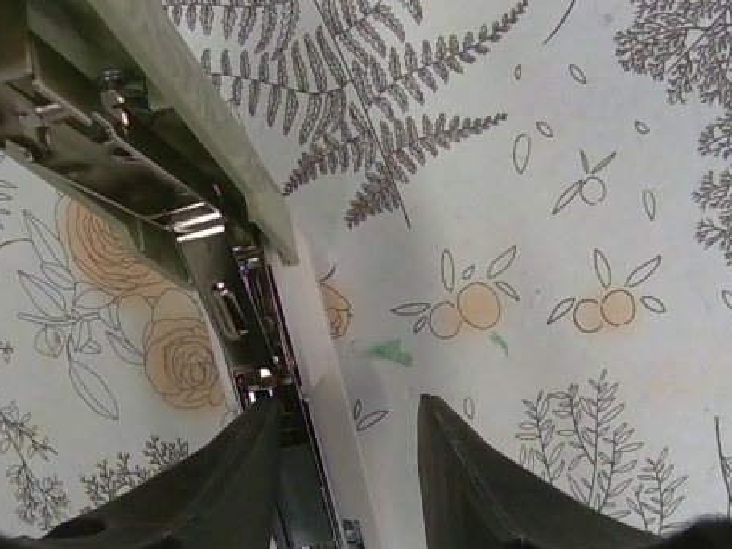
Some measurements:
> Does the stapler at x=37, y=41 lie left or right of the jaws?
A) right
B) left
B) left
